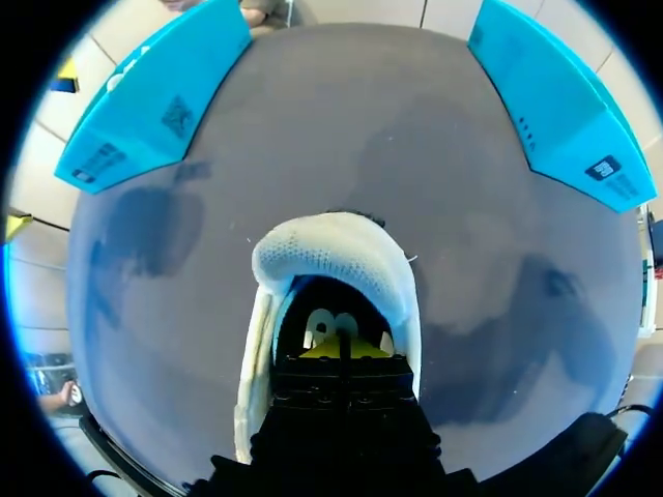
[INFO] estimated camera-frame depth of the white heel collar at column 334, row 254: 82 millimetres
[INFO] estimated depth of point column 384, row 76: 194 millimetres
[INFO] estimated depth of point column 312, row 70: 200 millimetres
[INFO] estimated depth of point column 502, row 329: 152 millimetres
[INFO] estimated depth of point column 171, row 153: 173 millimetres
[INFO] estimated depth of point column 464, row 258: 163 millimetres
